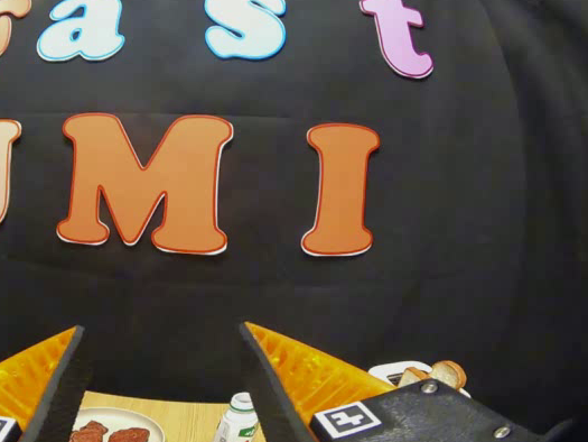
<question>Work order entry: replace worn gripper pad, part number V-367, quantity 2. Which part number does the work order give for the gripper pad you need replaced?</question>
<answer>The work order gives part number V-367.</answer>
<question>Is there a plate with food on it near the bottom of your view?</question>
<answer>Yes, a plate with brown food on it is partly visible at the bottom.</answer>
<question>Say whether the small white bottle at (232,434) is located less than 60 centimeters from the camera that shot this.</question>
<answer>yes</answer>
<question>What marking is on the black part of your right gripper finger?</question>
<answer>It has a square black-and-white marker on it.</answer>
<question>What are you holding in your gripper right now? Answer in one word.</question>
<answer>Nothing</answer>
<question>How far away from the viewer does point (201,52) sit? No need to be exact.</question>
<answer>The depth is 67 centimeters.</answer>
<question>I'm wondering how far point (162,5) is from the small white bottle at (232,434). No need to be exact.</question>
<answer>Around 93 centimeters, point to point.</answer>
